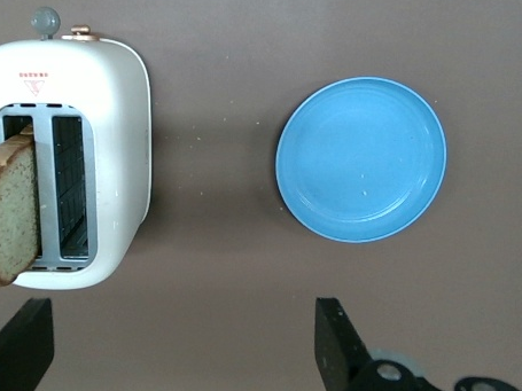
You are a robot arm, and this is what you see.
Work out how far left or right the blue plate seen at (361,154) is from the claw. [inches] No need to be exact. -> right 7in
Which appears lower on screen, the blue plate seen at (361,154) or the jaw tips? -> the jaw tips
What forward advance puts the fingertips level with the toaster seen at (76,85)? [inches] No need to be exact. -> 8in
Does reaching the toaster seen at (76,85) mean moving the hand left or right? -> left
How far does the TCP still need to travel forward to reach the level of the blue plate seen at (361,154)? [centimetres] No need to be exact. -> 37cm
